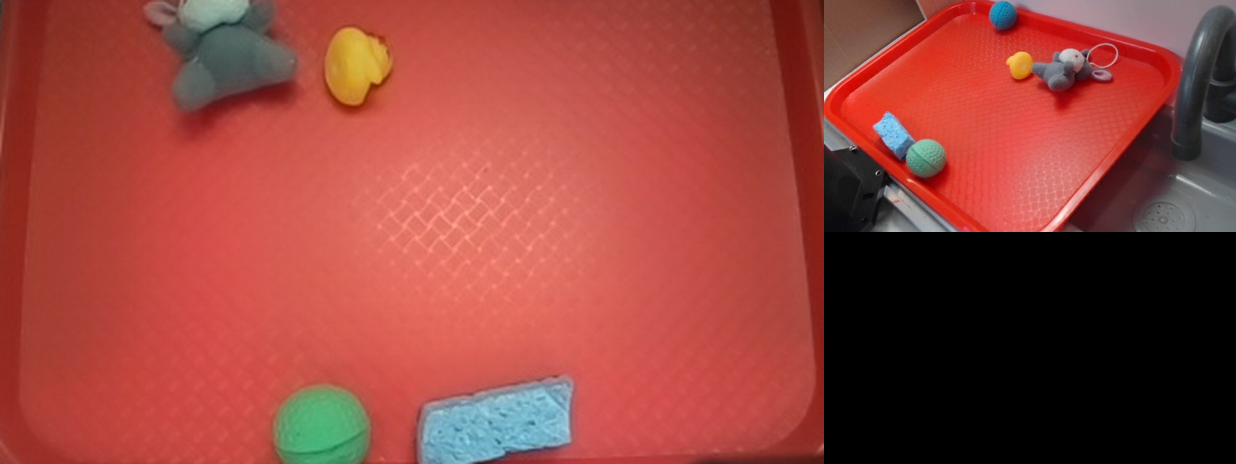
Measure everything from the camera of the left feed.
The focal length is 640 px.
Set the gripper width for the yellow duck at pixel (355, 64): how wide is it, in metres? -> 0.034 metres
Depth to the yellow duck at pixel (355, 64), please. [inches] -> 11.3 inches
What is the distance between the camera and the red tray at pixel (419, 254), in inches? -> 11.8 inches
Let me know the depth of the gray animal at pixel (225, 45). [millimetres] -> 274 millimetres
